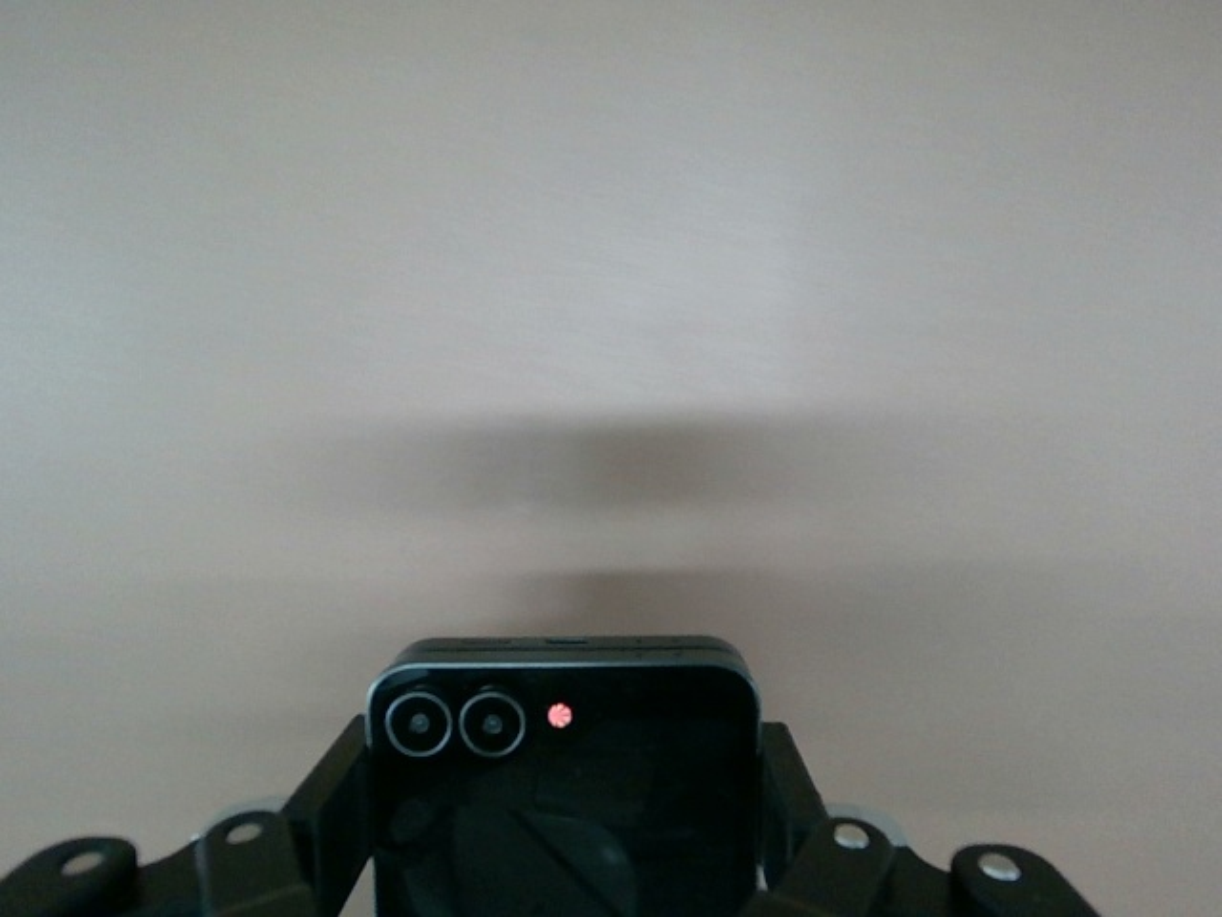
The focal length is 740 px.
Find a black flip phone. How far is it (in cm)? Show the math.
Location: (558, 774)
Opposite edges: (371, 776), (757, 776)
Apparent size = 757 − 371 = 386 px
True size ≈ 6.9 cm
Depth = focal length × true size ÷ apparent size = 740 × 6.9 ÷ 386 = 13.2 cm
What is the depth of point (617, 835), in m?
0.132
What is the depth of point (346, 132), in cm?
23.4
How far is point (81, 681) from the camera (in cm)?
26.4
